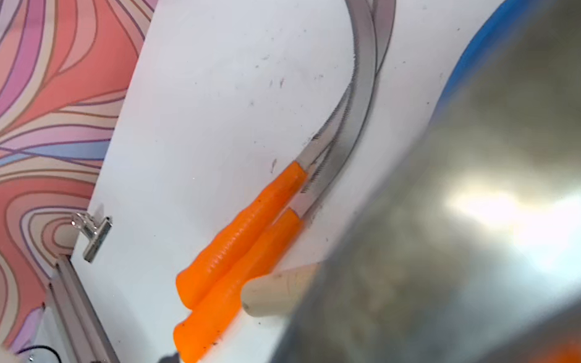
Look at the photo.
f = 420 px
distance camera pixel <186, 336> Roughly 32.3cm from the viewpoint.
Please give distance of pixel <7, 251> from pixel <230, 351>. It's about 41.0cm.
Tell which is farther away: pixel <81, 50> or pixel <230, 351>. Pixel <81, 50> sits farther back.
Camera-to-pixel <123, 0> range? Roughly 54.1cm.
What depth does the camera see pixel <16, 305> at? Depth: 56.2cm.
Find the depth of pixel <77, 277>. I'd say 54.0cm.
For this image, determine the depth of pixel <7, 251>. Estimated at 53.3cm.
